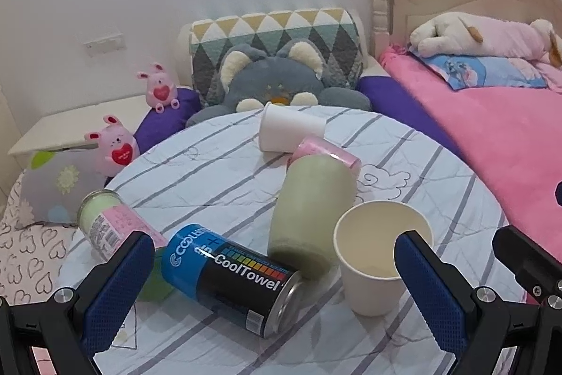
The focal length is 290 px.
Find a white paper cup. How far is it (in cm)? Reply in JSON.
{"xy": [285, 127], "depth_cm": 37.9}
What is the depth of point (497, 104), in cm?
74.3
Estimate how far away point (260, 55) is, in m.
0.95
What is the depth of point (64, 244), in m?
0.80
